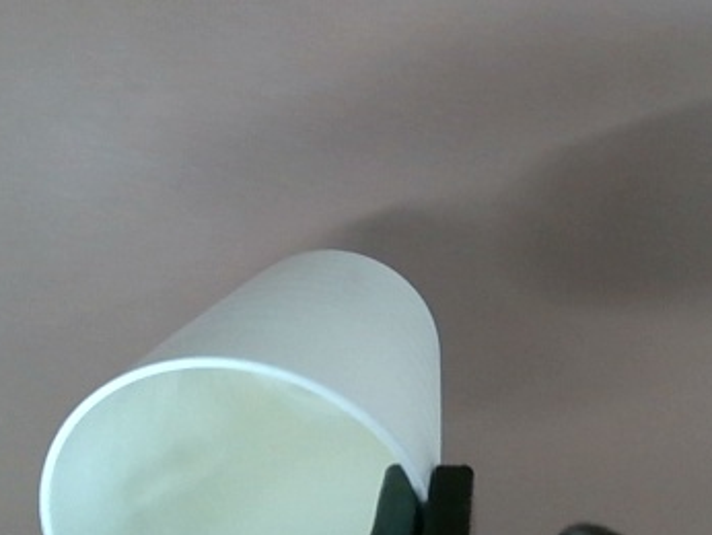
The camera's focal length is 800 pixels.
The z-distance from the camera to pixel (297, 110) is 0.287 m.
The range from the camera to pixel (373, 311) is 0.183 m.
The vector from pixel (455, 408) to the cup at pixel (250, 420) has a length of 0.109 m.
Of the cup at pixel (250, 420) and pixel (155, 3), the one in front from the camera's view is the cup at pixel (250, 420).
Relative to the camera, pixel (291, 289) sits at a depth of 0.183 m.
Seen from the camera, pixel (455, 408) lies at a depth of 0.305 m.
Pixel (155, 3) and pixel (373, 311) sit about 0.169 m from each other.
